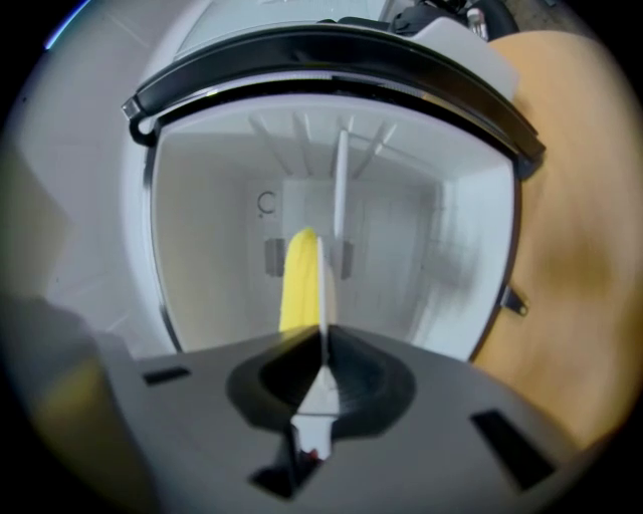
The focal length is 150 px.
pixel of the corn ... column 297, row 282
